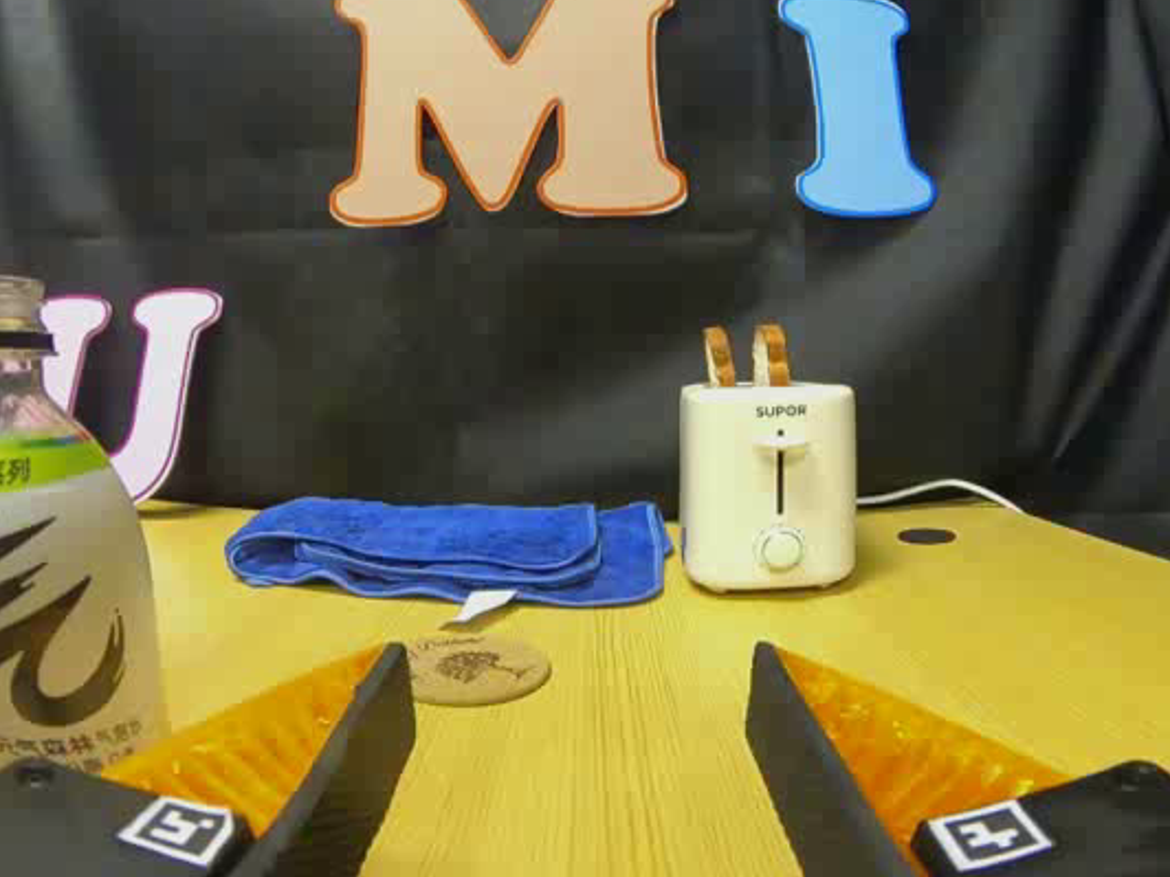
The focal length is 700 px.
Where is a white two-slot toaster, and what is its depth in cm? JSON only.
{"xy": [766, 484], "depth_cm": 42.3}
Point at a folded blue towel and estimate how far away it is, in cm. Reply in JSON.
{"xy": [440, 548], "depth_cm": 48.0}
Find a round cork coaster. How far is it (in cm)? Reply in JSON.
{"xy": [478, 669], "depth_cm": 31.8}
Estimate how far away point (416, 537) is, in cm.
50.5
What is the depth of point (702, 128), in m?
0.651
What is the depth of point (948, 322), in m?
0.632
